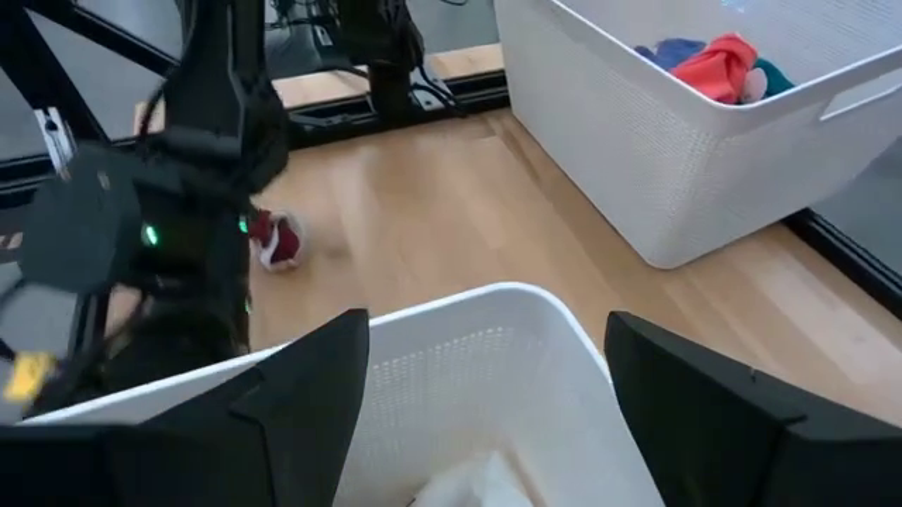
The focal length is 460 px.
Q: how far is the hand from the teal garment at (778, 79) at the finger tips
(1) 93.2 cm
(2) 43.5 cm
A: (2) 43.5 cm
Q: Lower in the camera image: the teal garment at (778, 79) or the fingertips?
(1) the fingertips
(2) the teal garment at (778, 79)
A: (1) the fingertips
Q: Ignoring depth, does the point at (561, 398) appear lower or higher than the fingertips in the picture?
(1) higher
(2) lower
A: (2) lower
